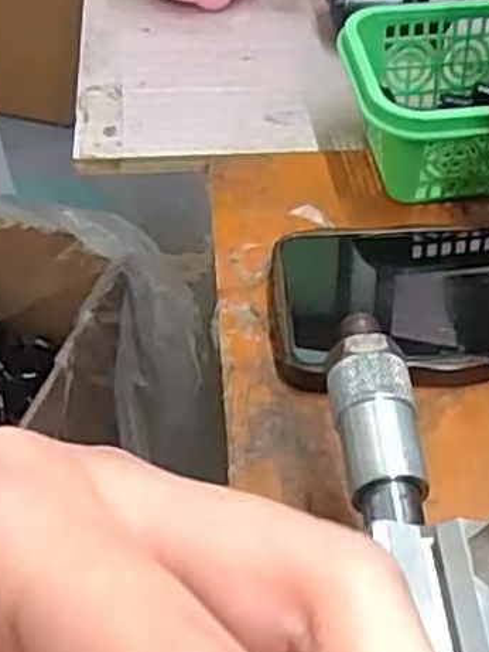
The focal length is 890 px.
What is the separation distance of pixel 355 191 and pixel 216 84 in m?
0.12

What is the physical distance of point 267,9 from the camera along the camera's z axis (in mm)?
536

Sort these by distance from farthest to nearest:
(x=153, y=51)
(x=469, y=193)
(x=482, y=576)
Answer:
(x=153, y=51) → (x=469, y=193) → (x=482, y=576)

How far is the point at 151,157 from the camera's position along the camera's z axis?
44.1 cm

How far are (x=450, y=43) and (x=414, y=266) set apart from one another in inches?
4.42

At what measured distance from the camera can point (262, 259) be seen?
38.5 centimetres

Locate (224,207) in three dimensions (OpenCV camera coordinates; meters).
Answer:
(-0.009, -0.054, 0.411)

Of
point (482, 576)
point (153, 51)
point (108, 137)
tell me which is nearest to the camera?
point (482, 576)

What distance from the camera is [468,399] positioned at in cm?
33.1

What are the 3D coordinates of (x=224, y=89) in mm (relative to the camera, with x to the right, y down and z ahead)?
(-10, -125, 477)

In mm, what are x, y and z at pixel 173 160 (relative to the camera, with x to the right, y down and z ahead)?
(-34, -81, 444)

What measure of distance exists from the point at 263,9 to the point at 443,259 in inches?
8.25

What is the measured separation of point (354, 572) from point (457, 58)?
0.38 metres

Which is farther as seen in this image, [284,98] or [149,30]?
[149,30]

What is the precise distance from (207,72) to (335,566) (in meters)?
0.41

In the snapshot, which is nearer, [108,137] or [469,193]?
[469,193]

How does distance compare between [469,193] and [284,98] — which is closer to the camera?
[469,193]

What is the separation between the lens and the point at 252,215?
406mm

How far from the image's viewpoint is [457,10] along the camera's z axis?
42.5 centimetres

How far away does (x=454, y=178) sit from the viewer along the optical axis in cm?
39.9

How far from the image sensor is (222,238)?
0.40 metres

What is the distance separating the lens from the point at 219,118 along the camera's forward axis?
0.46m

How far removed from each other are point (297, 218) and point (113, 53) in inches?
6.85
